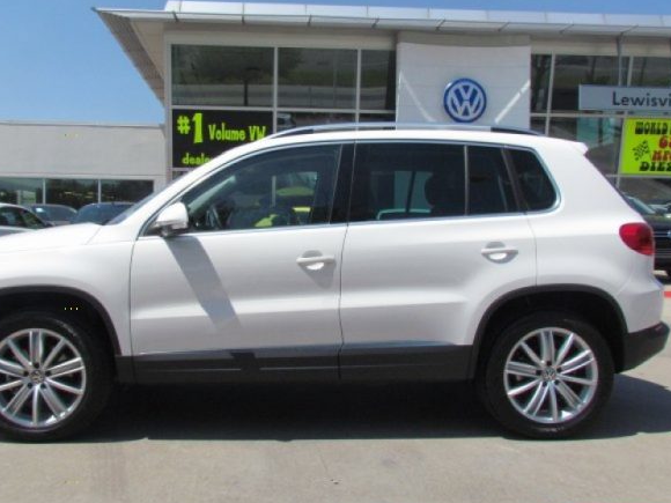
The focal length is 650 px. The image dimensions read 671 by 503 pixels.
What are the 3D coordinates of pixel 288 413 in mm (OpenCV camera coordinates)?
(-343, 1177, 4729)

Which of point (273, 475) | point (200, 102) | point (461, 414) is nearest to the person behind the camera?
point (273, 475)

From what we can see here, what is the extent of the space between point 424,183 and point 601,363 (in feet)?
5.31

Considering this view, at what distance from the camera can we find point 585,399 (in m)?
4.30

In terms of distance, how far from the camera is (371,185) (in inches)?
167

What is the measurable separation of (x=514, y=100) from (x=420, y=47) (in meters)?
2.99

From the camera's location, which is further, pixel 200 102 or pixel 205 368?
pixel 200 102

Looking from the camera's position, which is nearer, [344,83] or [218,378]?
[218,378]

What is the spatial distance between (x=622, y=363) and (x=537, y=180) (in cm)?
133

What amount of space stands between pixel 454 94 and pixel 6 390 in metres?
15.6

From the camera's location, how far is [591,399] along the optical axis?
4.29 meters

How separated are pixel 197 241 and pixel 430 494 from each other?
198 centimetres

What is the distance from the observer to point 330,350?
4.06 meters

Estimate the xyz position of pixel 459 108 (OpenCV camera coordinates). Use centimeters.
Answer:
(335, -389, 1790)

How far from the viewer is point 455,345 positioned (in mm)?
4157

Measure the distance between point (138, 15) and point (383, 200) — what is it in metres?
14.0

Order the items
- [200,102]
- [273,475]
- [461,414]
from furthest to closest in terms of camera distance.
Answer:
[200,102] → [461,414] → [273,475]

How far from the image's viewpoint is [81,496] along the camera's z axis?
3.37 m

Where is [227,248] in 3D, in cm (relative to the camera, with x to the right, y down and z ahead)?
(-67, -2, 399)

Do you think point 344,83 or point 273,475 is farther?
point 344,83

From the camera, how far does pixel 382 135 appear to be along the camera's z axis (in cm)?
437

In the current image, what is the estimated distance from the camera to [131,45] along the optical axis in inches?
741

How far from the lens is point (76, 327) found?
398 centimetres
